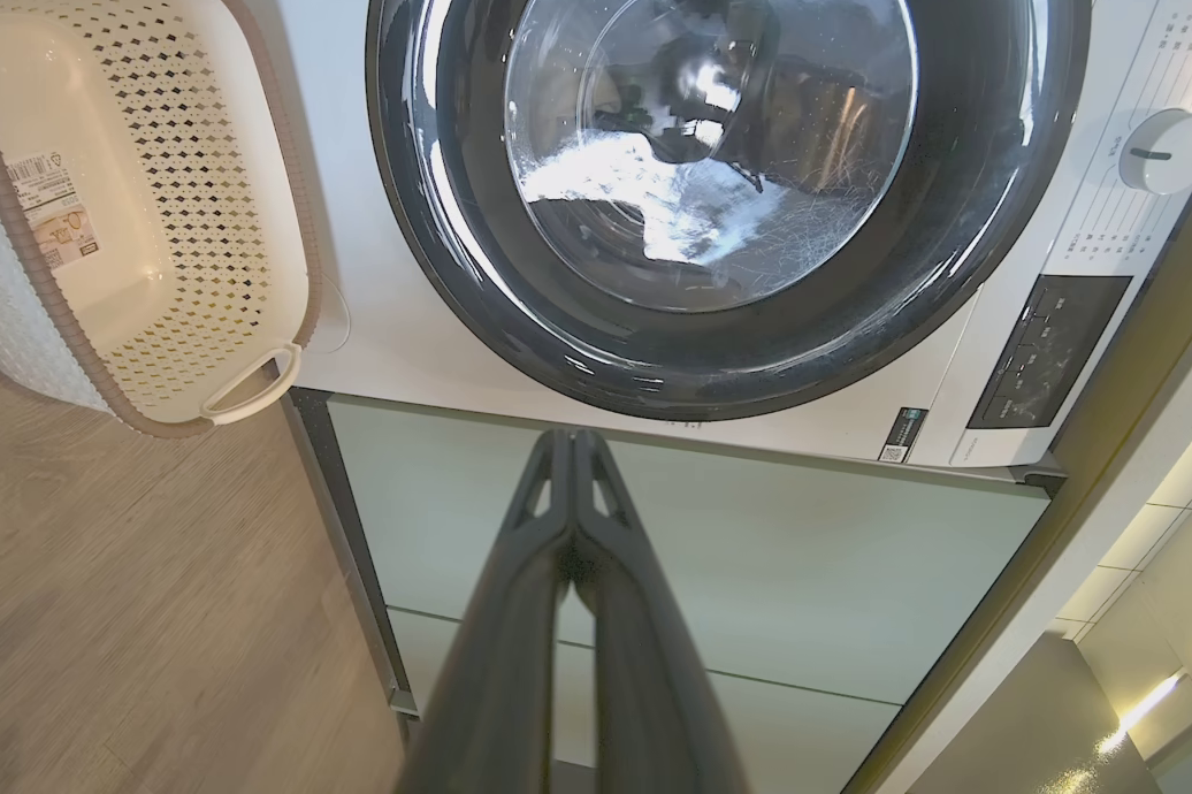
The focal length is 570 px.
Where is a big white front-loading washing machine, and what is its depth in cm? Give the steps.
Position in the image: (756, 205)
Opposite edges: (328, 215), (1179, 215)
Size in pixels = 1179 − 328 = 851 px
True size ≈ 69.5 cm
Depth = focal length × true size ÷ size in pixels = 570 × 69.5 ÷ 851 = 46.6 cm
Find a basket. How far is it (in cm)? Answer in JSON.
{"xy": [61, 93], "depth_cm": 39.7}
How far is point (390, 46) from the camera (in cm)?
39.9
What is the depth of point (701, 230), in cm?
47.0
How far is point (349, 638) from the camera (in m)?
0.93
